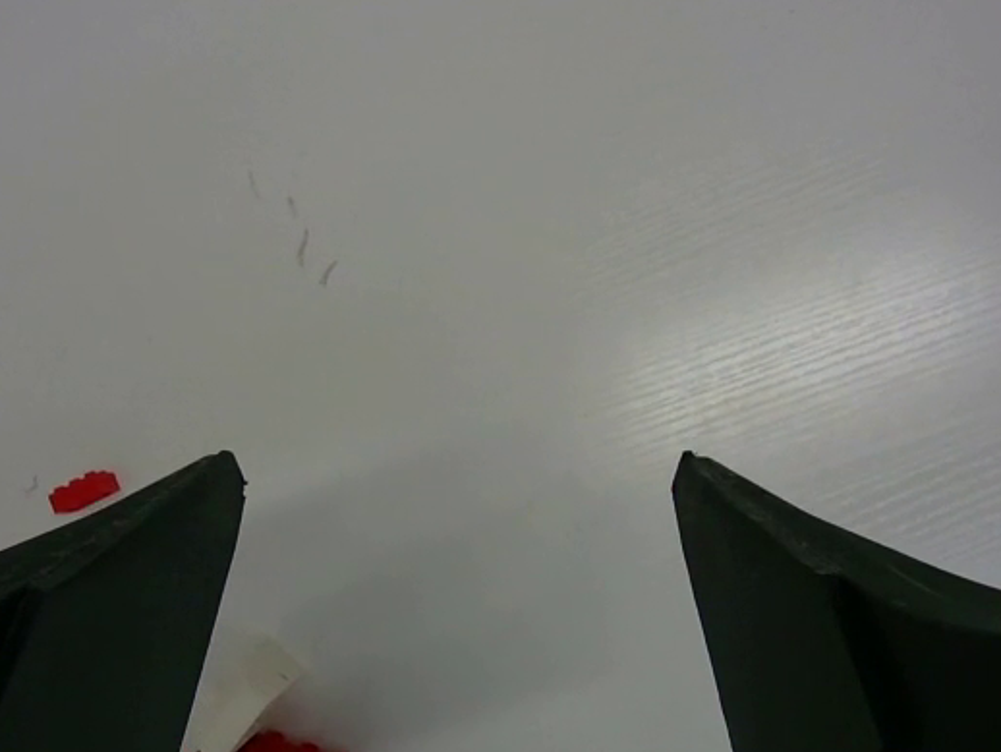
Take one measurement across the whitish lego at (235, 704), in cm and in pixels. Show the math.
Real span ≈ 5.4 cm
Edge pixels: (197, 750), (284, 648)
Apparent span = √((284 − 197)² + (750 − 648)²) = 134 px
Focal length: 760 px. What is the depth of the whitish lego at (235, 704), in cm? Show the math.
Depth = focal length × real span / apparent span = 760 × 5.4 / 134 = 30.6 cm
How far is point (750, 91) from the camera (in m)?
0.334
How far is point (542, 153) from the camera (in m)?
0.341
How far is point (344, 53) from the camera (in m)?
0.354
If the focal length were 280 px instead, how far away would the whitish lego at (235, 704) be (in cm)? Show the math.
Depth = focal length × real span / apparent span = 280 × 5.4 / 134 = 11.3 cm
